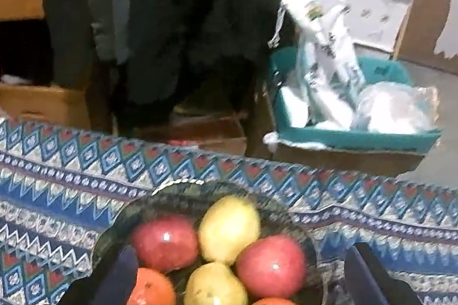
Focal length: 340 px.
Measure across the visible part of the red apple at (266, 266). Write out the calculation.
Physical size ≈ 7.0 cm
Edge pixels: (235, 266), (305, 266)
Apparent size = 305 − 235 = 70 px
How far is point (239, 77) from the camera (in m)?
0.722
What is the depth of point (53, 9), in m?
0.541
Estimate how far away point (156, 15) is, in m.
0.513
